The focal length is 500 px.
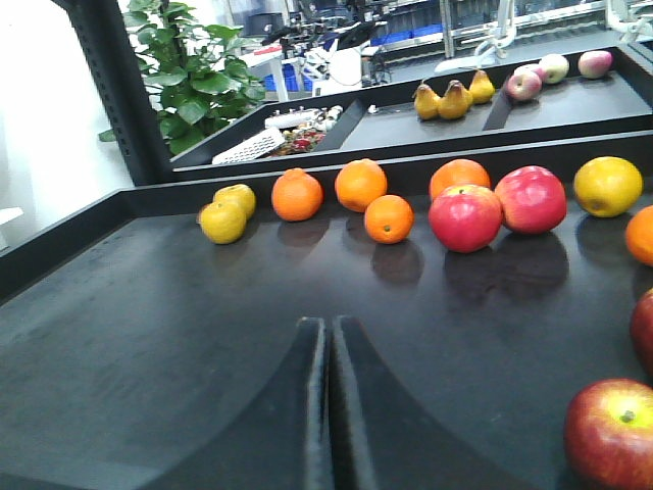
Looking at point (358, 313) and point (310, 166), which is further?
point (310, 166)

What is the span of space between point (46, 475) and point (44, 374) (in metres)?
0.224

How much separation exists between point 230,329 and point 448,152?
0.579 metres

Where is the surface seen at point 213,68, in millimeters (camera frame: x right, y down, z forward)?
(-583, -859, 2697)

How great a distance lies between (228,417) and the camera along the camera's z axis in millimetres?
511

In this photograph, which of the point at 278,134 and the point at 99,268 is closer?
the point at 99,268

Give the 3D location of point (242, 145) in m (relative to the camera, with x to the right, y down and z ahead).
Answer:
(-0.241, -0.252, 1.500)

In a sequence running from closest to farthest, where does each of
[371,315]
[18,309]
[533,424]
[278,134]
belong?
[533,424], [371,315], [18,309], [278,134]

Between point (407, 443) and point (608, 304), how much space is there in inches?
22.00

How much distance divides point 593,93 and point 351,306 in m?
1.047

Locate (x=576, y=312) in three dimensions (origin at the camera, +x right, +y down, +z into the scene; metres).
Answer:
(0.270, 0.088, 0.541)

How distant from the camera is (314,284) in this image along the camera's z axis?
72.3cm

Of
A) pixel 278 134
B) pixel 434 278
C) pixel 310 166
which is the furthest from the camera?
pixel 278 134

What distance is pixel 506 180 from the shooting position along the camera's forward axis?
70.3 centimetres

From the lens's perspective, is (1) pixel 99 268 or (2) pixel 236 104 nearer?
(1) pixel 99 268

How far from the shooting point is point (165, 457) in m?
0.478

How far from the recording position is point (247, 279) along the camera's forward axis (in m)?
0.781

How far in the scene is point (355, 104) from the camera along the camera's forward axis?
5.479 ft

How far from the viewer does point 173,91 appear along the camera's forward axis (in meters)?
2.605

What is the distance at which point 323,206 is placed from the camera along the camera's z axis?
39.61 inches

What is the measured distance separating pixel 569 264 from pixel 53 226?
926 millimetres

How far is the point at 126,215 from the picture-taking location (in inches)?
46.29

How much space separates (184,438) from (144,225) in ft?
2.353
